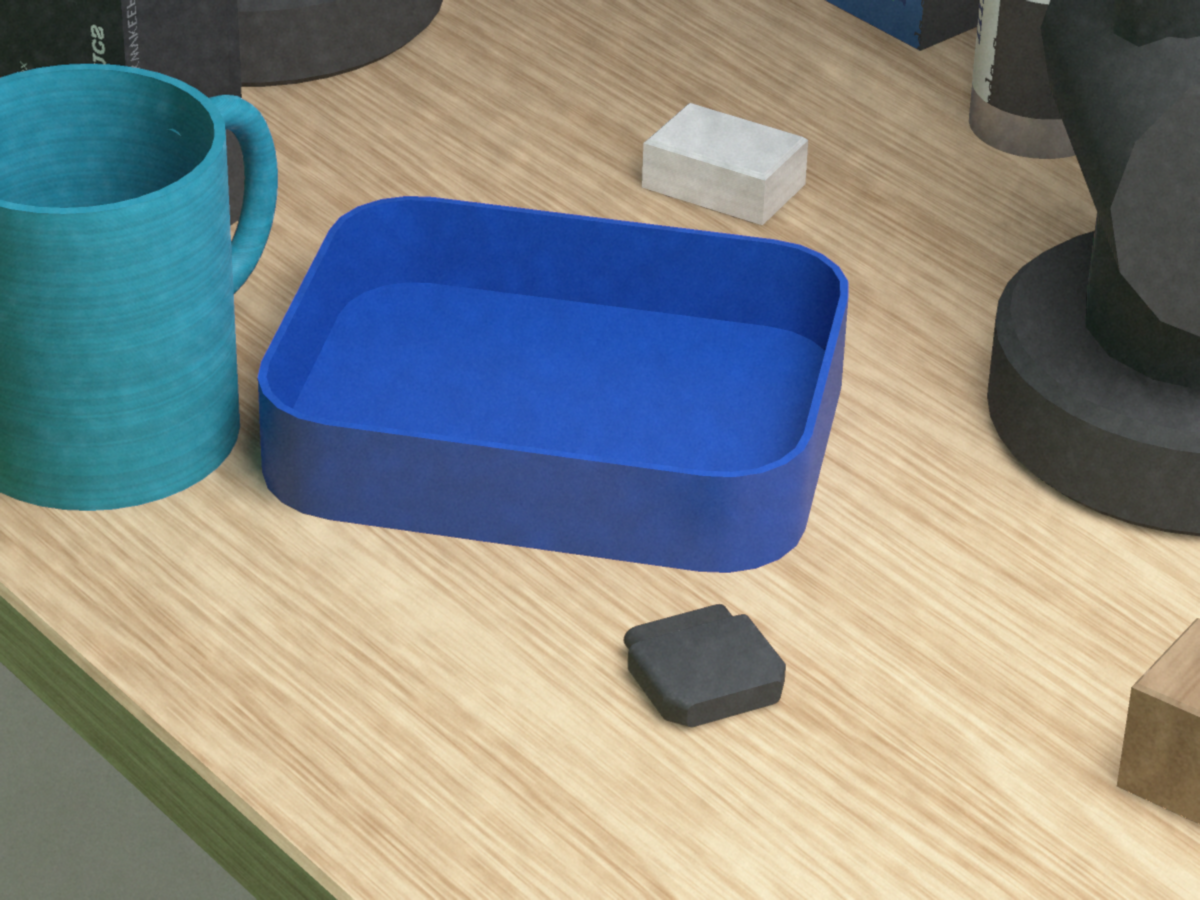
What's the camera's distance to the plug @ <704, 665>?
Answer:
86.7 cm
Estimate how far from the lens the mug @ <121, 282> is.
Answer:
89.3 cm
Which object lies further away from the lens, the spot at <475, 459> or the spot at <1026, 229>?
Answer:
The spot at <1026, 229>
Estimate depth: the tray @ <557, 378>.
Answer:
98.7 cm
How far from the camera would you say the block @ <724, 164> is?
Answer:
105.9 cm
